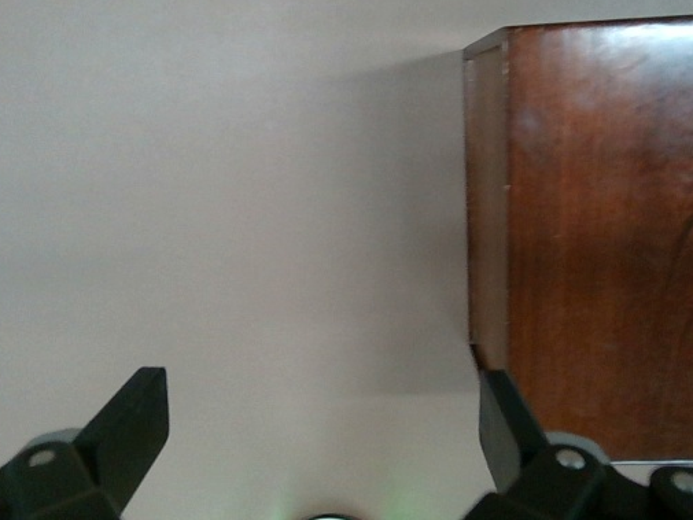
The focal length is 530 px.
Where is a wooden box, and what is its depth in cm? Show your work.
Location: (629, 143)
Edge pixels: (628, 21), (628, 457)
Apparent size = 457 - 21 = 436 px
True size ≈ 33.6 cm
Depth = focal length * true size / apparent size = 530 * 33.6 / 436 = 40.8 cm
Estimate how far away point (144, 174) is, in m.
0.619
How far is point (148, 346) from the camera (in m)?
0.660
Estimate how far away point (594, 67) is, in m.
0.368
